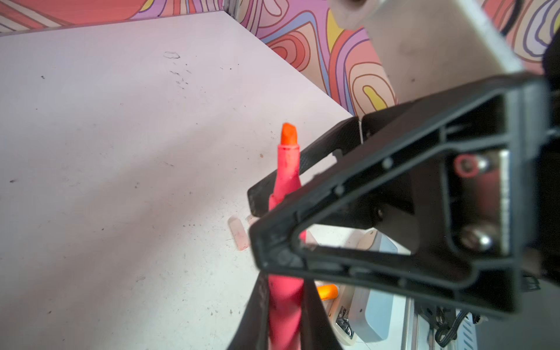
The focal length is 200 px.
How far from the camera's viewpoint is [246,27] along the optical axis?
0.643 meters

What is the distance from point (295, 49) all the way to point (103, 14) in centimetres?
45.2

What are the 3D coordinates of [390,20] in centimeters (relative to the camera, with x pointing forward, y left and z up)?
(8.5, -4.7, 6.2)

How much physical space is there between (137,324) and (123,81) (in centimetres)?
33.0

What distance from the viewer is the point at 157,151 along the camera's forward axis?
11.09 inches

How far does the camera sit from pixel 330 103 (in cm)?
53.7

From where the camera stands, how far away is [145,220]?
0.233m

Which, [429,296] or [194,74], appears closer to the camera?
[429,296]

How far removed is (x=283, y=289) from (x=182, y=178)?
249mm

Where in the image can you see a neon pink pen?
(286, 181)

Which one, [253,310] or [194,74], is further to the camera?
[194,74]

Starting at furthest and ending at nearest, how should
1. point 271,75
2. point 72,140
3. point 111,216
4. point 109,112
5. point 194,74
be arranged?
point 271,75 > point 194,74 > point 109,112 > point 72,140 > point 111,216

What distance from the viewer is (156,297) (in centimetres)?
20.1

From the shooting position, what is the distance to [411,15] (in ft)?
0.256

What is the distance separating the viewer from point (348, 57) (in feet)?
1.742

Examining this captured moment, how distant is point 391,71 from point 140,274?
274mm

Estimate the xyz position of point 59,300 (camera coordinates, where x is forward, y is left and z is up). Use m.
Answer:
(0.176, 0.200, -0.108)

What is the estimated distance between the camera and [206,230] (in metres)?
0.253
